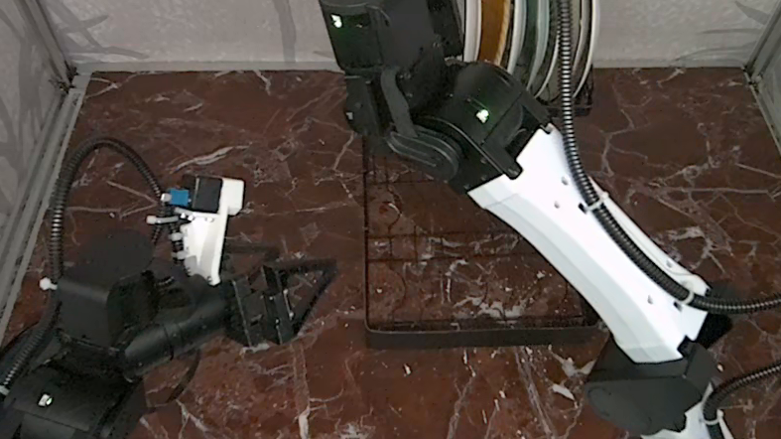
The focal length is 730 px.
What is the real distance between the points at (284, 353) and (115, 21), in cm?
63.4
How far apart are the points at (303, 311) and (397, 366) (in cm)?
33.0
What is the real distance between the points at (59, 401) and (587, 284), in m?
0.38
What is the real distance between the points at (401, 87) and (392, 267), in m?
0.55
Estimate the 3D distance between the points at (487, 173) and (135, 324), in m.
0.29
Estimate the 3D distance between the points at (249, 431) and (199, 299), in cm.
33.2
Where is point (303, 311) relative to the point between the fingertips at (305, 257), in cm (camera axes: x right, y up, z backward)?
0.6, -3.4, 7.4
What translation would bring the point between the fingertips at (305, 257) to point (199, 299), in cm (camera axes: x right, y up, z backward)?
-7.9, -2.0, 9.1
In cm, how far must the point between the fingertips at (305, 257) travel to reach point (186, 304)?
13.4
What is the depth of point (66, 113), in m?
1.22
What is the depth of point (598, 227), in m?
0.50
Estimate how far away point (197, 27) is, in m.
1.22
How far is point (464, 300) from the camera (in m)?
0.98
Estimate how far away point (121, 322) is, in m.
0.54
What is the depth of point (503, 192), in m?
0.50
